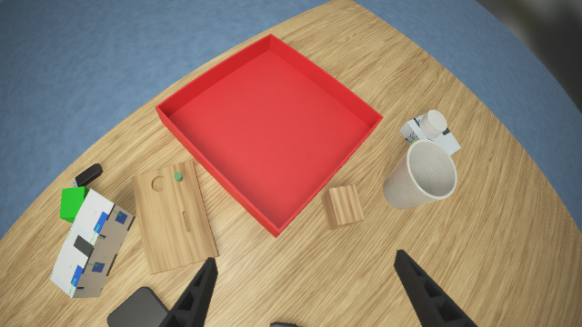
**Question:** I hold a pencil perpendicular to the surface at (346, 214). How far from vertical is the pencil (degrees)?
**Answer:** 0

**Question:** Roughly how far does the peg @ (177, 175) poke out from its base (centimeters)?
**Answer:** 0.9

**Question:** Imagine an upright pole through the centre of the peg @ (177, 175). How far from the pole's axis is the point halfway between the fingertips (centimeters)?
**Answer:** 16.1

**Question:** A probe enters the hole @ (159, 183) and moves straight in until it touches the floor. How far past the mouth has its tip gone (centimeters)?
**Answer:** 0.5

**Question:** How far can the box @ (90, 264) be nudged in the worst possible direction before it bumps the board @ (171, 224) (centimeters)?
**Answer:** 0.5

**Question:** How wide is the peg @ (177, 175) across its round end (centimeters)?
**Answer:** 1.0

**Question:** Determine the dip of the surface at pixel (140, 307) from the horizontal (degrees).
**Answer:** 0

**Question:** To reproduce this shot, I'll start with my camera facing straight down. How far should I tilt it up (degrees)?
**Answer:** 26

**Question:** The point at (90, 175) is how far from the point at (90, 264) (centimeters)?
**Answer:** 12.9

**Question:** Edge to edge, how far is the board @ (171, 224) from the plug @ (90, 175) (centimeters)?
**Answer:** 5.0

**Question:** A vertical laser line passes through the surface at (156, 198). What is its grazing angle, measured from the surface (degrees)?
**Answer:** 90

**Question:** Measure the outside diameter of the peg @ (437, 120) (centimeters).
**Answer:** 3.8

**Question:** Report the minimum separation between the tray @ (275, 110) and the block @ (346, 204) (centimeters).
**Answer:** 0.6

